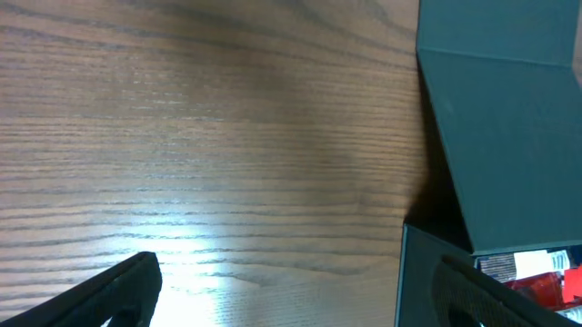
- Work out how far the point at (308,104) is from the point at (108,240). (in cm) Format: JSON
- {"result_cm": 18.7}
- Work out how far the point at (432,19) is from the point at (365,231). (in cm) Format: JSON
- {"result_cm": 20.5}
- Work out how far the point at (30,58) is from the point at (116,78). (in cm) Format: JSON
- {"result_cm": 5.1}
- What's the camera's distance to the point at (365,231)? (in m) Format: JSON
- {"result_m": 0.278}
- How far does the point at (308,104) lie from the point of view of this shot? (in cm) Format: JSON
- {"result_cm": 24.7}
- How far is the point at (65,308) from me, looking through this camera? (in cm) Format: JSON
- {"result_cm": 5.9}
